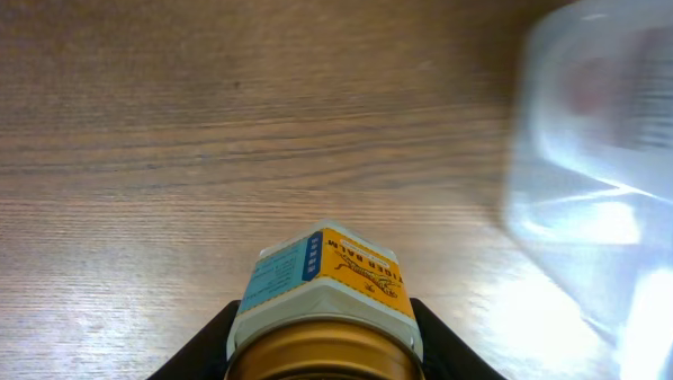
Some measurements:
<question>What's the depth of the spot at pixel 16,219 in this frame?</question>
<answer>18.8 cm</answer>
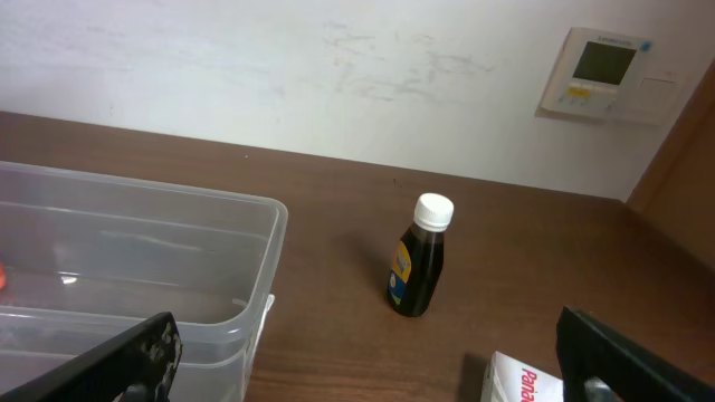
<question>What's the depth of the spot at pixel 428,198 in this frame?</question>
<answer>30.1 cm</answer>
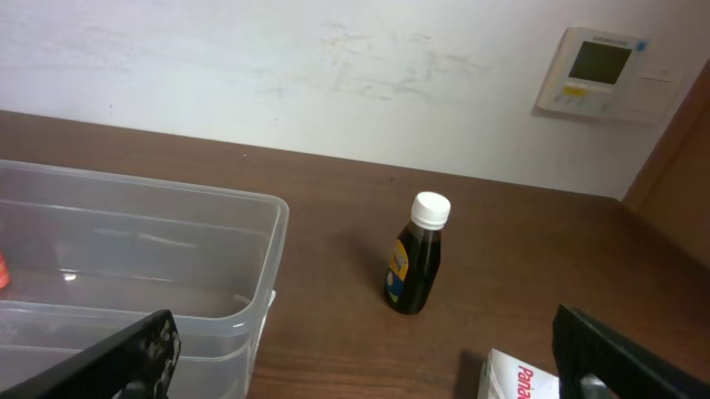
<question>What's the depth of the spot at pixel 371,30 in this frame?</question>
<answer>54.5 cm</answer>
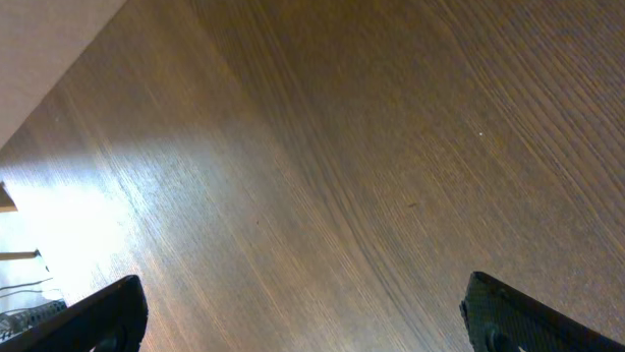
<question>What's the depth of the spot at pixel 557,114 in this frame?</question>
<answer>25.7 cm</answer>
